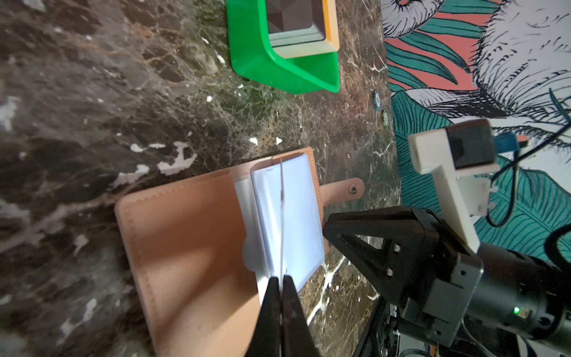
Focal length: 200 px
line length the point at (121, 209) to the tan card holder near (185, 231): 1 inch
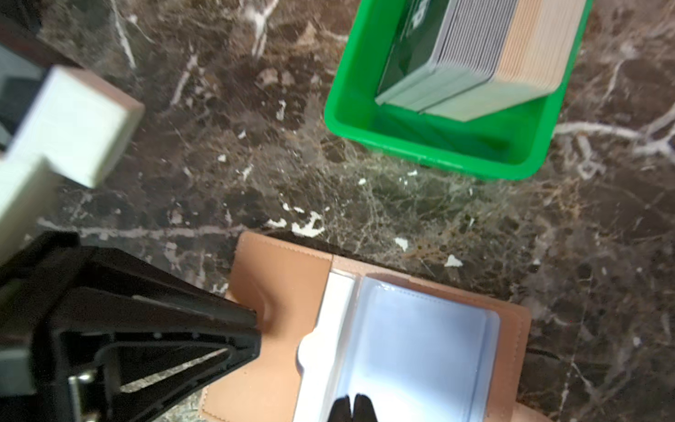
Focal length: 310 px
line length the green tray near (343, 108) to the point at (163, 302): 5 inches
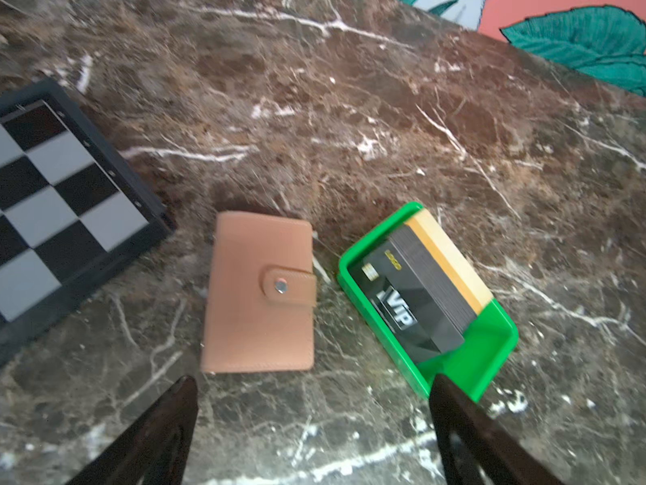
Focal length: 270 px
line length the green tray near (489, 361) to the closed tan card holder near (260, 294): 7 inches
